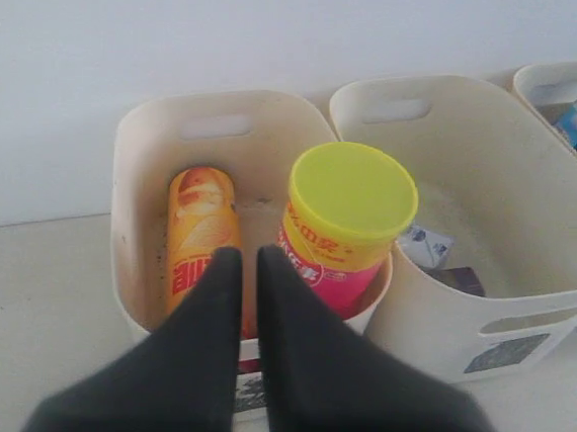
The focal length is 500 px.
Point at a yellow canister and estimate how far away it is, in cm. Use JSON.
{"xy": [197, 232], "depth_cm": 42.0}
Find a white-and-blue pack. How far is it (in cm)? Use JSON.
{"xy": [425, 245], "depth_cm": 43.6}
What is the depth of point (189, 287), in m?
0.382
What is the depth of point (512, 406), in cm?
39.4
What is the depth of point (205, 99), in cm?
45.3
